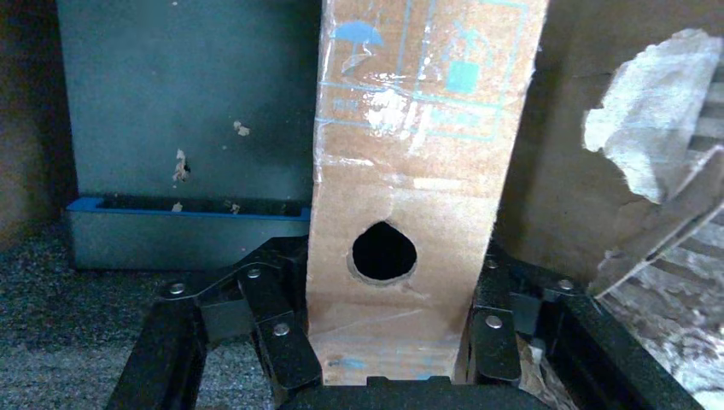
The box at pixel (410, 172) is how far from the camera, in centimeters? Answer in JSON.
=> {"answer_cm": 9.7}
Is the surface at (195, 281) or the surface at (132, 309) the nearer one? Answer in JSON.
=> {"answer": "surface at (195, 281)"}
How much distance separates the camera from the surface at (196, 127), in centimeters? Answer in JSON.
=> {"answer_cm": 22.7}
From the camera's viewpoint, is the surface at (209, 263) closer in than the surface at (347, 111)? Answer in JSON.
=> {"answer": false}
How far away does the surface at (498, 330) sit from the point where this was shot, in centimeters? Answer in JSON.
=> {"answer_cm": 9.1}
